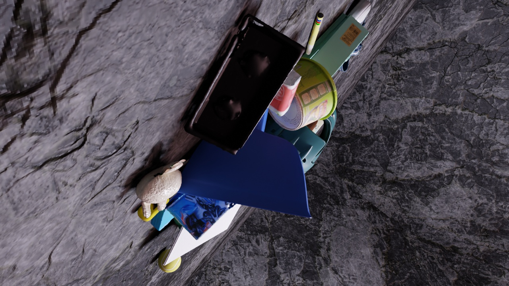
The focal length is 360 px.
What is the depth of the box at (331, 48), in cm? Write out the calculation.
Edges: (357, 21), (319, 63)
Physical size across the view ≈ 13.8 cm
Apparent size = sqrt((357 - 319)^2 + (63 - 21)^2) = 57 px
Depth = focal length * physical size / apparent size = 360 * 13.8 / 57 = 87.2 cm
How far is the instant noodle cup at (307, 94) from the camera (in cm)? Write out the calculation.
Edges: (324, 67), (284, 128)
Physical size across the view ≈ 15.6 cm
Apparent size = sqrt((324 - 284)^2 + (128 - 67)^2) = 73 px
Depth = focal length * physical size / apparent size = 360 * 15.6 / 73 = 76.9 cm
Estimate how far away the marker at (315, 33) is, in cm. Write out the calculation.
Edges: (320, 12), (307, 54)
Physical size across the view ≈ 9.7 cm
Apparent size = sqrt((320 - 307)^2 + (54 - 12)^2) = 44 px
Depth = focal length * physical size / apparent size = 360 * 9.7 / 44 = 79.4 cm
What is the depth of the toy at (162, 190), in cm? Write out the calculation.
Edges: (135, 191), (186, 161)
Physical size across the view ≈ 9.2 cm
Apparent size = sqrt((186 - 135)^2 + (191 - 161)^2) = 59 px
Depth = focal length * physical size / apparent size = 360 * 9.2 / 59 = 56.1 cm
